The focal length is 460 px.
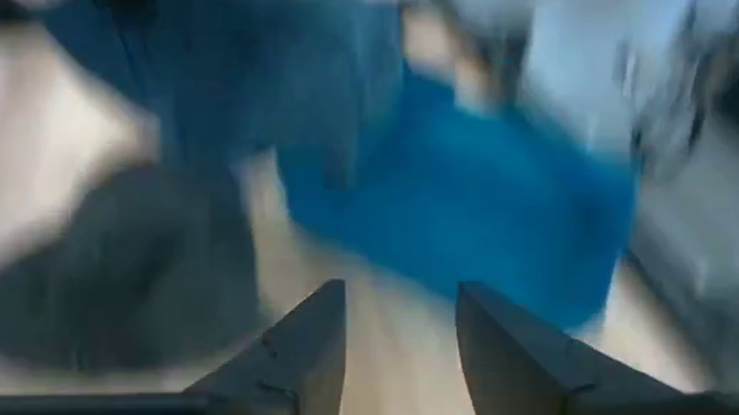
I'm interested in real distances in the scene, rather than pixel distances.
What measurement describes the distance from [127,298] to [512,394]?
0.922 feet

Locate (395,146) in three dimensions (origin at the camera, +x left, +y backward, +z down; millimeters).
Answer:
(-27, -483, -63)

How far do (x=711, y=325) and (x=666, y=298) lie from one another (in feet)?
0.12

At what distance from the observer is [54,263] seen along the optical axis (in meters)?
0.28

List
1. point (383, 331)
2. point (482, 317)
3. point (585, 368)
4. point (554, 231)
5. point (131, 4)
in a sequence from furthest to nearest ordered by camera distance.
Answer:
point (554, 231) > point (383, 331) > point (131, 4) > point (482, 317) > point (585, 368)

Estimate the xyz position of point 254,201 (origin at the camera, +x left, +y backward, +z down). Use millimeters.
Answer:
(101, -408, -5)

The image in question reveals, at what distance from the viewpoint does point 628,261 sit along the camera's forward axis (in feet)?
1.36

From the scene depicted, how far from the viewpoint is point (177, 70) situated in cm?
24.4

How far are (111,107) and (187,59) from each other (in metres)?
0.28

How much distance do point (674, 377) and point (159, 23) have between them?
0.42 meters

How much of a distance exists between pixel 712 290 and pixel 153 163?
0.49 meters

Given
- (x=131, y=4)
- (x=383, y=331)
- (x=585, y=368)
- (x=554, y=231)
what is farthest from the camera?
(x=554, y=231)

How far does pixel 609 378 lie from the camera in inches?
2.47

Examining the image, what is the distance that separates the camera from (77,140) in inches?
16.82

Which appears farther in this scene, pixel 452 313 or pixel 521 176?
pixel 521 176

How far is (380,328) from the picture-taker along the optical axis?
34.4 centimetres

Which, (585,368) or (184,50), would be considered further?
(184,50)

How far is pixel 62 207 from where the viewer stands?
377 millimetres

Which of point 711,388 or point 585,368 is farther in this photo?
point 711,388

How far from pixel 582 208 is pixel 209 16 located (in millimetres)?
356

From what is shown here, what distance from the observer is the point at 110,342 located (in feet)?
0.94

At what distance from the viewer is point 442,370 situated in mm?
329

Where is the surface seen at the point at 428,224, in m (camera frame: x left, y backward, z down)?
(-0.053, -0.418, 0.016)
